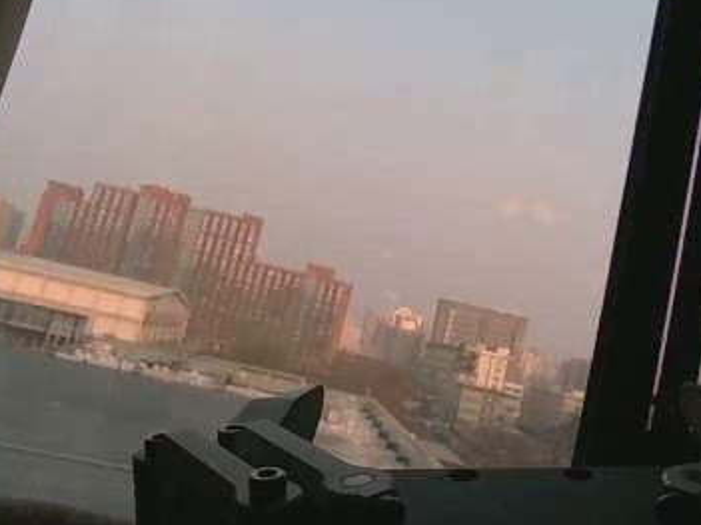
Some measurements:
Input: What's the camera depth reading for pixel (122, 28)?
Output: 1.23 m
Input: Compute the depth of pixel (636, 290) in camera coordinates.
Output: 1.26 m
Input: Check: pixel (226, 0) nearer than 0.7 m to camera? Yes or no?
Output: no
Input: What distance is there between pixel (636, 290) and pixel (226, 0)?
Output: 0.80 m
Input: distance from pixel (582, 178) to pixel (642, 278)?
Output: 0.19 m
Input: What's the z-distance of pixel (78, 228) from the camera?
Output: 1.21 m
Input: Next, the distance between pixel (226, 32) and pixel (122, 28).
Output: 0.15 m
Input: From where this photo was taken, how far away is pixel (642, 278)?
Output: 1.26 m
